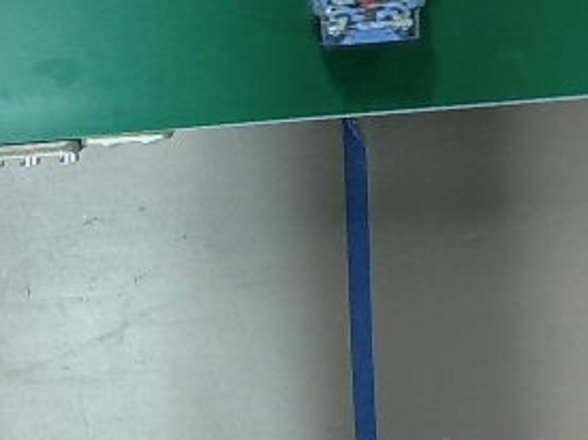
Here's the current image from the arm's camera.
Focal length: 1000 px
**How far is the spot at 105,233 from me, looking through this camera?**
I'd estimate 452 mm.

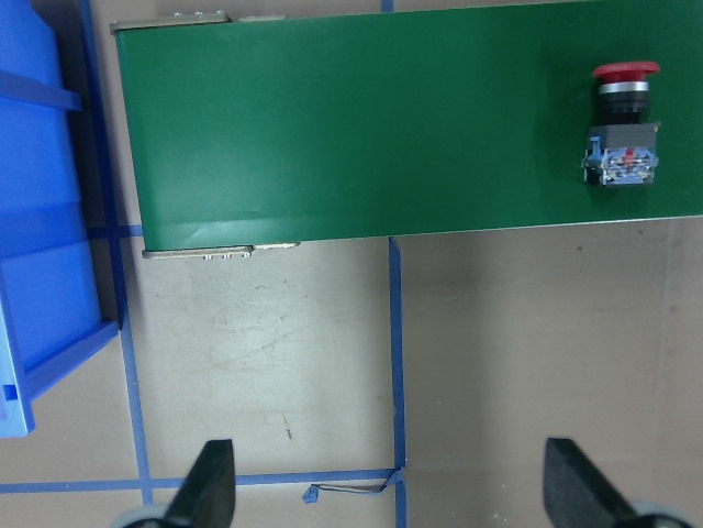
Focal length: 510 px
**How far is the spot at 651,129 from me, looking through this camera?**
I'd estimate 344 mm.

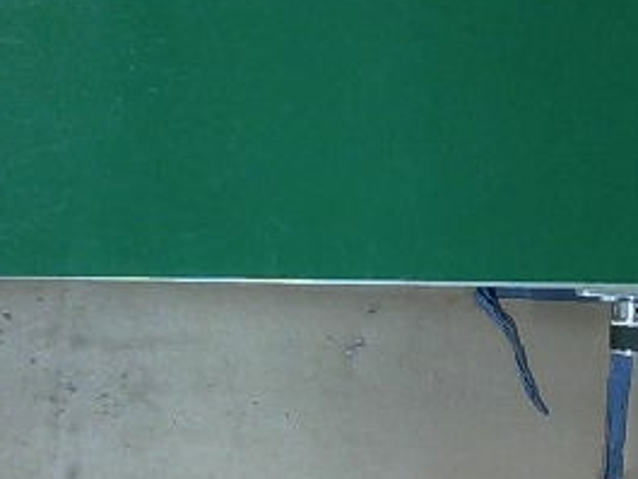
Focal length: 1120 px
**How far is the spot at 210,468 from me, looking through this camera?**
I'd estimate 514 mm.

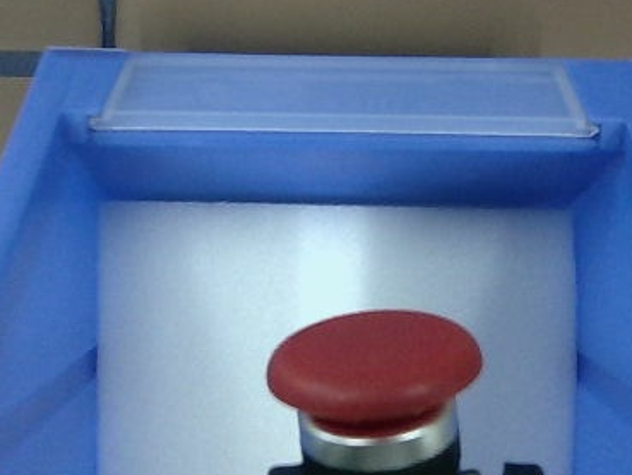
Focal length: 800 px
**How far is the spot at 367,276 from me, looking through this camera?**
I'd estimate 263 mm.

